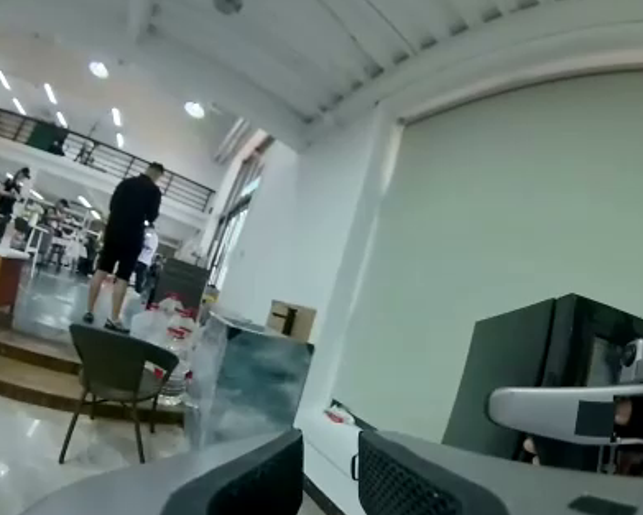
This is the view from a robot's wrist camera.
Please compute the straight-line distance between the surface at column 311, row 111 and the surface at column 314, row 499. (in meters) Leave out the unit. 3.13
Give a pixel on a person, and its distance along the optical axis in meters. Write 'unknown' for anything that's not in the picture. column 137, row 247, 2.10 meters
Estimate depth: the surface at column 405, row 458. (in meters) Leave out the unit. 0.06
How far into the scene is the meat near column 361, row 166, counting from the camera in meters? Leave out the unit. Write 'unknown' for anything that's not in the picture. unknown
